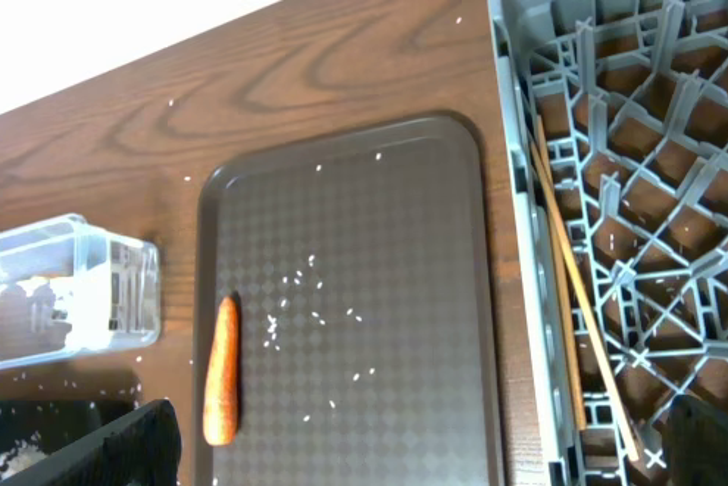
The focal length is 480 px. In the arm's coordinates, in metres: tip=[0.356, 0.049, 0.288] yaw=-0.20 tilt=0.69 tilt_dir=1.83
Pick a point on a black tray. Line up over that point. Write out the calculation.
Black tray: at (365, 448)
Spot straight below the gripper: (540, 380)
Error right in the picture ≈ -0.162 m
Error up in the picture ≈ -0.066 m
Picture right, in the arm's axes = (cos(yaw), sin(yaw)) = (cos(-0.20), sin(-0.20)) = (0.980, -0.199)
Picture up, in the arm's axes = (-sin(yaw), cos(yaw)) = (0.199, 0.980)
Move = error right × picture right + error up × picture up = -0.162 × (0.980, -0.199) + (-0.066) × (0.199, 0.980) = (-0.172, -0.032) m
Target = tip + move = (0.356, 0.049) + (-0.172, -0.032) = (0.184, 0.017) m
Length of the move = √((-0.172)² + (-0.032)²) = 0.175 m
Lined up before moving (within 0.02 m)? 0.175 ≥ 0.02, so no
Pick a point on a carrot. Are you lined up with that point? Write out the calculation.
Carrot: at (222, 367)
Spot straight below the gripper: (540, 380)
Error right in the picture ≈ -0.304 m
Error up in the picture ≈ 0.001 m
Picture right, in the arm's axes = (cos(yaw), sin(yaw)) = (cos(-0.20), sin(-0.20)) = (0.980, -0.199)
Picture up, in the arm's axes = (-sin(yaw), cos(yaw)) = (0.199, 0.980)
Move = error right × picture right + error up × picture up = -0.304 × (0.980, -0.199) + 0.001 × (0.199, 0.980) = (-0.298, 0.061) m
Target = tip + move = (0.356, 0.049) + (-0.298, 0.061) = (0.058, 0.110) m
Length of the move = √((-0.298)² + 0.061²) = 0.304 m
Lined up (within 0.02 m)? 0.304 ≥ 0.02, so no
